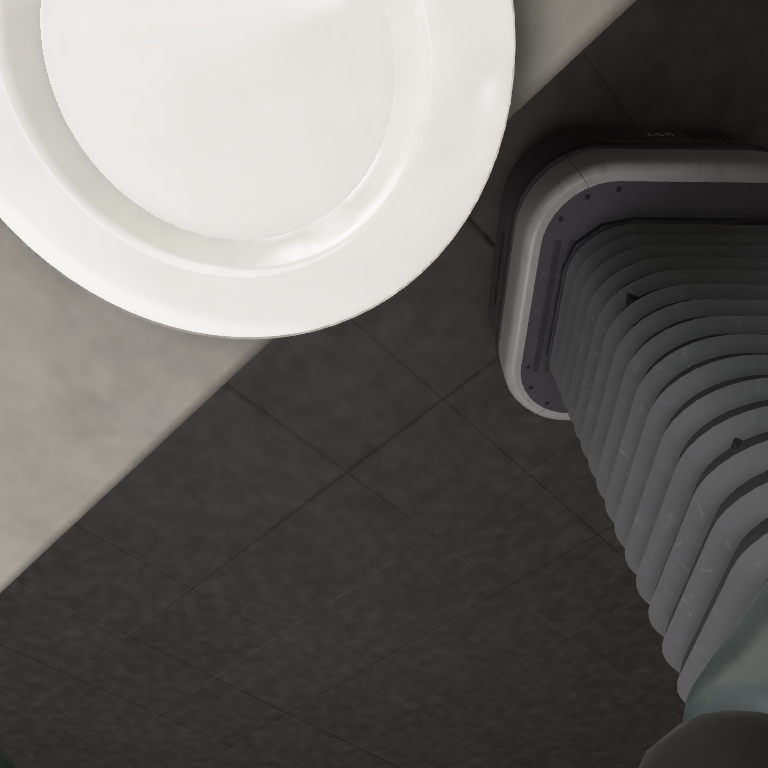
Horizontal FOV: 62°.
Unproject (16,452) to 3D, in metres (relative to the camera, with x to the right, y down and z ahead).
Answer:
(-0.215, 0.040, 0.374)

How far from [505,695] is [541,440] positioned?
1.131 meters

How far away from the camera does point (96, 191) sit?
0.912 ft

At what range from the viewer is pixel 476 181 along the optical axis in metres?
0.270

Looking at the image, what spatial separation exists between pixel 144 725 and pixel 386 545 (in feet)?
4.145

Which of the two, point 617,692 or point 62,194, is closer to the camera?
point 62,194

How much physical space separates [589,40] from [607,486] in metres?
0.674

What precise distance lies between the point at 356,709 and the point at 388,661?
30.9cm

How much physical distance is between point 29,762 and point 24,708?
1.288 feet

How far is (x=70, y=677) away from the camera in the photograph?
2.094 meters

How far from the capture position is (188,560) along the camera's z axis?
5.826 feet

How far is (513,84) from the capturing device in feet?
0.869

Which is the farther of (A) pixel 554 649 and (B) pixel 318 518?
(A) pixel 554 649

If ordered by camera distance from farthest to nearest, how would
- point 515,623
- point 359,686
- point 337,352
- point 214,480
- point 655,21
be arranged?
point 359,686 > point 515,623 > point 214,480 > point 337,352 > point 655,21

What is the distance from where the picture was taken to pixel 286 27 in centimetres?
24.8

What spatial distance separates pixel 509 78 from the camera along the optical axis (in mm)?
247

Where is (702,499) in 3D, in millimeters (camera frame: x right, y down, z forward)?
(289, 105, 582)

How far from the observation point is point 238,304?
0.303 m

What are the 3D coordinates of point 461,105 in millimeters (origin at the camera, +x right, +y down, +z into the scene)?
(31, -111, 254)

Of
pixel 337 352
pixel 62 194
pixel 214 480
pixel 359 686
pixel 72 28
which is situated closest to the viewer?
pixel 72 28

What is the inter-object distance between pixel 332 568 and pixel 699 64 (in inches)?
57.07

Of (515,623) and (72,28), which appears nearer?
(72,28)

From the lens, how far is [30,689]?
2131mm
